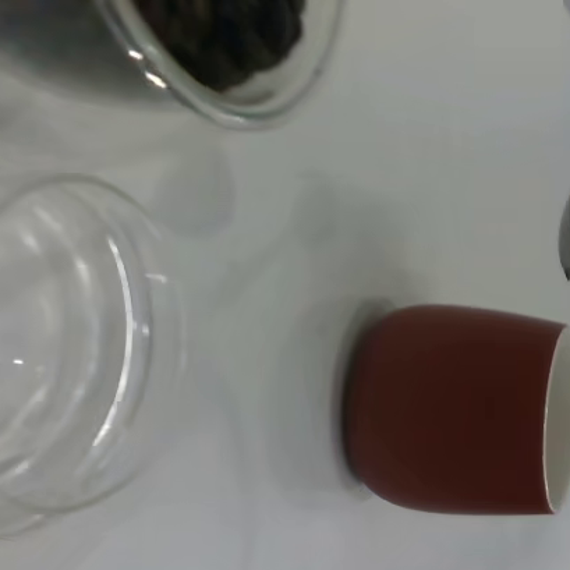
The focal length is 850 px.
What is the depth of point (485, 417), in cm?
33.2
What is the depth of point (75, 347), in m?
0.220
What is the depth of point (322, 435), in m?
0.349
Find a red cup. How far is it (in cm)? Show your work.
Location: (461, 410)
Edges: (461, 307), (461, 513)
Size in pixels = 513 - 307 = 206 px
Real size ≈ 8.7 cm
Depth = focal length × real size / size in pixels = 850 × 8.7 / 206 = 35.9 cm
